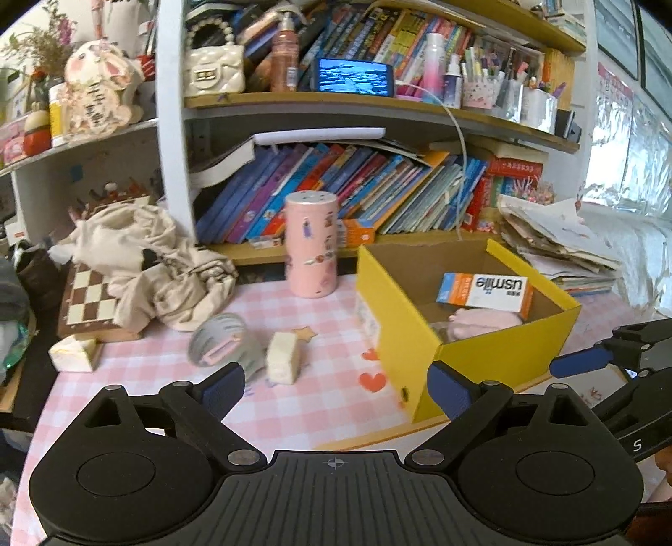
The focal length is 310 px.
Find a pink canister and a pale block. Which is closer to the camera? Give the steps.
Pink canister: at (310, 246), depth ≈ 48.0 cm
Pale block: at (283, 356), depth ≈ 35.2 cm
Comparison: 35.2 < 48.0
Answer: pale block
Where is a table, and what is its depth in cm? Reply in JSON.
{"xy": [138, 378], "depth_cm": 34.8}
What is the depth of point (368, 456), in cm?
6.1
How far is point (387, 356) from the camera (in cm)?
37.9
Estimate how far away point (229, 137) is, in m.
0.659
